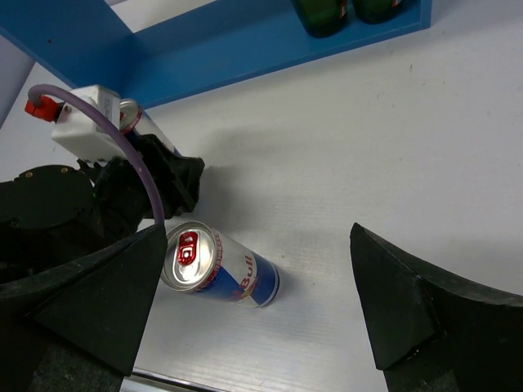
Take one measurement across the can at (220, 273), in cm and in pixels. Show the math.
Real size ~ 4.7 cm
Opposite edges: (215, 298), (228, 237)
Size in the image = sqrt((228 - 215)**2 + (298 - 237)**2) = 62 px
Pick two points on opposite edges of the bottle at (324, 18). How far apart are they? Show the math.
Real size ~ 6.1 cm
Opposite edges: (299, 18), (346, 18)
Size in the image = 346 - 299 = 47 px
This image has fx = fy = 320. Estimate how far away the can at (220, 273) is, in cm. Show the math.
Distance = focal length * real size / size in the image = 320 * 4.7 / 62 = 24.3 cm
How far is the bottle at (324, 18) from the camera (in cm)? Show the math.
Distance = focal length * real size / size in the image = 320 * 6.1 / 47 = 41.5 cm
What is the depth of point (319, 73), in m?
0.427
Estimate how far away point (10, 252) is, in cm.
22.1
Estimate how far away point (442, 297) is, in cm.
7.1
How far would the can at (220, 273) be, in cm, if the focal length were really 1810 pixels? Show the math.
Distance = focal length * real size / size in the image = 1810 * 4.7 / 62 = 137.2 cm
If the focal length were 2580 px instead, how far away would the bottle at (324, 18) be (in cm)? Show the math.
Distance = focal length * real size / size in the image = 2580 * 6.1 / 47 = 334.9 cm
